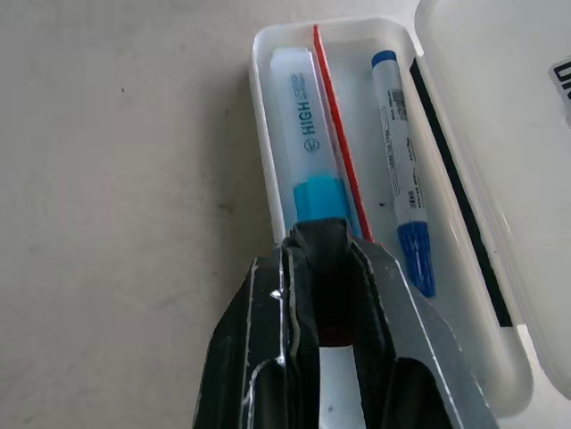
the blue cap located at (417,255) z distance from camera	15.2 cm
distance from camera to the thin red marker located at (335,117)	17.2 cm
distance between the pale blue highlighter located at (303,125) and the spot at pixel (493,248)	10.0 cm
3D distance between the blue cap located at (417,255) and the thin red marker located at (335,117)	7.6 cm
